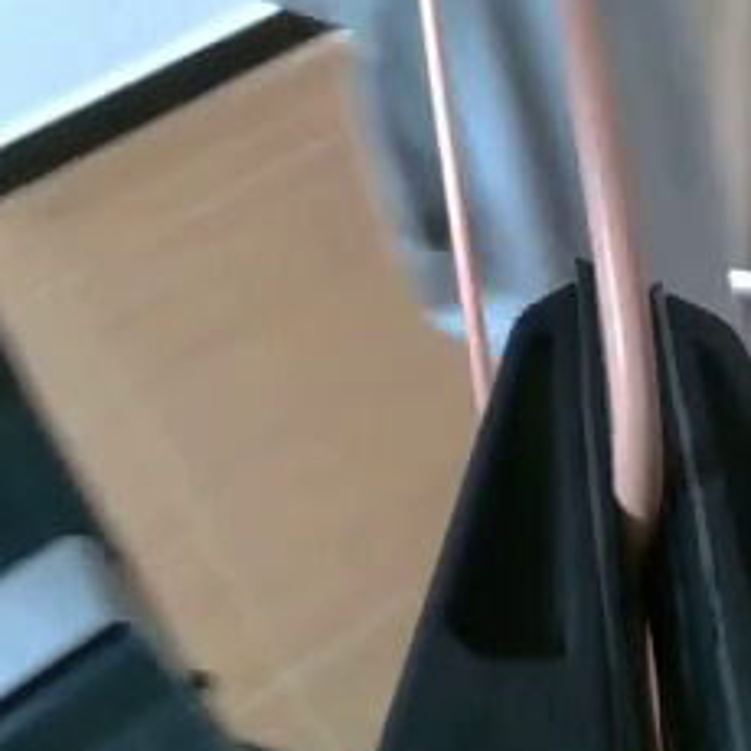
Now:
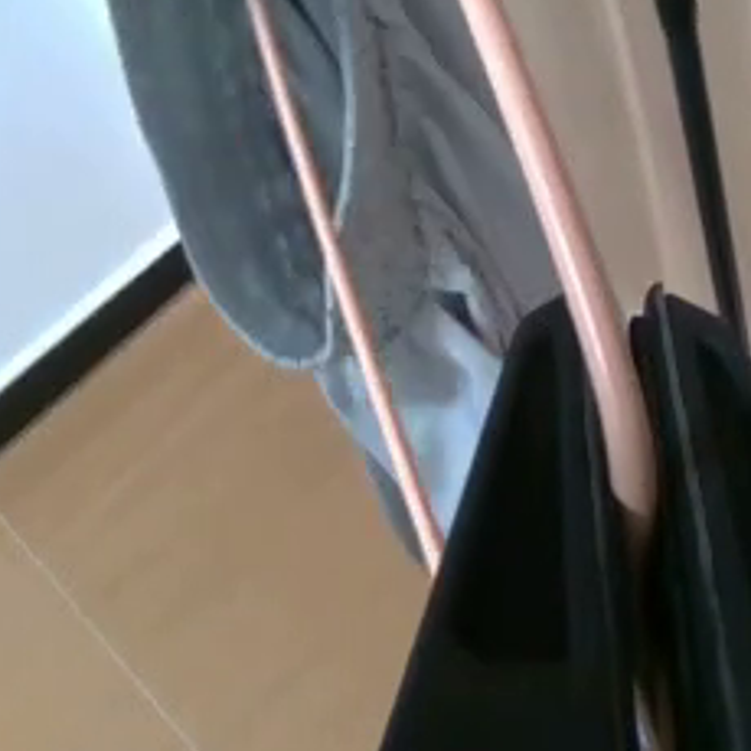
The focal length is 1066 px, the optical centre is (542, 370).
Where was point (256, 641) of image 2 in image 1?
[256, 398]
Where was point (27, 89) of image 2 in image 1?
out of view
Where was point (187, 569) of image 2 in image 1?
[208, 320]
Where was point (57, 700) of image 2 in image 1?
[63, 404]
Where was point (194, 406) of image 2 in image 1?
[249, 175]
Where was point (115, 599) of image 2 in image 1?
[136, 329]
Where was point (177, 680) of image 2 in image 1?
[177, 414]
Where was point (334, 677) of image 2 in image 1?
[320, 447]
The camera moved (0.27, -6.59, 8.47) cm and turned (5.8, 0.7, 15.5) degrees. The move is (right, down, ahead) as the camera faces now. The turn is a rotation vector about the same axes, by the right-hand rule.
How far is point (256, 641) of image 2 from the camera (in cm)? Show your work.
In image 1: (256, 398)
Lens distortion: small
Corrected for the turn = (256, 398) rotated by (-5.8, -0.7, -15.5) degrees = (272, 584)
Shift in y = 584 - 641 = -57 px
Pixels from centre = 584 - 370 = 214 px
Depth = (focal length · move down - pixels from centre · move ahead) / shift = (1066 · (-6.59) - 214 · 8.47) / (-57) = (-7024.94 - 1812.58) / (-57) = -8837.52 / (-57) = 155.0 cm
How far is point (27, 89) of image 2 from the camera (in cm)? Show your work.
In image 1: out of view, so can't triangulate
Estimated depth ≈ 170.2 cm
